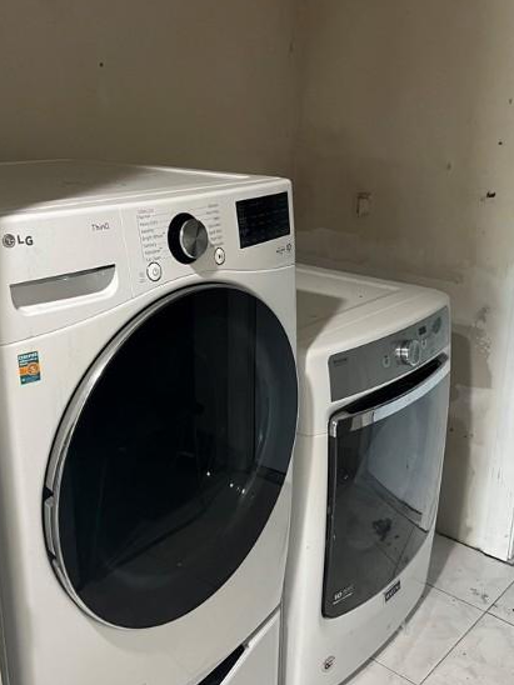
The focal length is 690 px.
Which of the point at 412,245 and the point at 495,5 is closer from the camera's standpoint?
the point at 495,5

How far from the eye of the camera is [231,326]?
114 centimetres

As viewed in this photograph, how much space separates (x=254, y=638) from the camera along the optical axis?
1.42m

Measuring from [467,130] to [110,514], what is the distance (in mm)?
1546

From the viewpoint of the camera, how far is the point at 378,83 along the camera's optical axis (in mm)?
2157

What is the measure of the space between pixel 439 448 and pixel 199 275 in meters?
1.02

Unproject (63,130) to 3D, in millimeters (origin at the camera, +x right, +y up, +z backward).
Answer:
(-480, 525, -1691)

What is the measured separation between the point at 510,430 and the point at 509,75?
1.03 metres

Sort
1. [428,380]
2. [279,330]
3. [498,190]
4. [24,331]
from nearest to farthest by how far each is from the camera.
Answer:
[24,331] < [279,330] < [428,380] < [498,190]

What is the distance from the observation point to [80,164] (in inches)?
58.8

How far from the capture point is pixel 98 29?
169 cm

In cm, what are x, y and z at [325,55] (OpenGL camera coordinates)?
(23, 95, -226)

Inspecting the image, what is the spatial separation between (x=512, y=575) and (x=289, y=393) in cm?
133

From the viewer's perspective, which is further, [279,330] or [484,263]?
[484,263]

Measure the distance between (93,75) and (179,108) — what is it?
309 millimetres

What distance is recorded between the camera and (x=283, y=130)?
7.68 feet

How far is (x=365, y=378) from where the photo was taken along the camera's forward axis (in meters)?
1.44

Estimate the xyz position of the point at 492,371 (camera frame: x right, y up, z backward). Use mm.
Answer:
(718, -89, -2105)

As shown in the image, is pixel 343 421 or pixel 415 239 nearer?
pixel 343 421

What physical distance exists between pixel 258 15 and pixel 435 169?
73cm

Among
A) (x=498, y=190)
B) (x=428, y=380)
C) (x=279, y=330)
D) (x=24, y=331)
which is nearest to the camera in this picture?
(x=24, y=331)

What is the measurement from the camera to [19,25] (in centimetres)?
154

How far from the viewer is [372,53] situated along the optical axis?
7.04 ft
